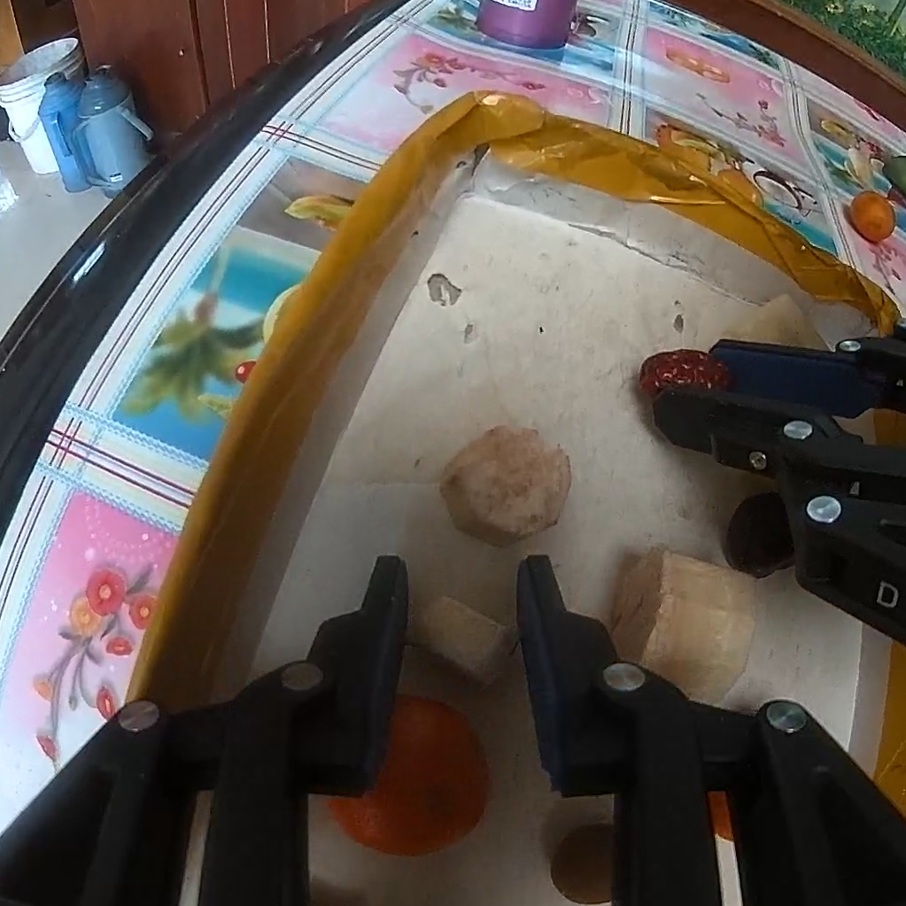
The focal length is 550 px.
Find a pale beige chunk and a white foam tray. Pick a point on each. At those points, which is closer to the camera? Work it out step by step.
Pale beige chunk: at (464, 638), depth ≈ 11.3 cm
White foam tray: at (557, 283), depth ≈ 17.6 cm
Compare the depths: 11.3 < 17.6
Answer: pale beige chunk
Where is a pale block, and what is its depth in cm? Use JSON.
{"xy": [685, 624], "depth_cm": 10.2}
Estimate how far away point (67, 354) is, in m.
0.140
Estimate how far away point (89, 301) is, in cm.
14.9
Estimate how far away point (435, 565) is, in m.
0.131
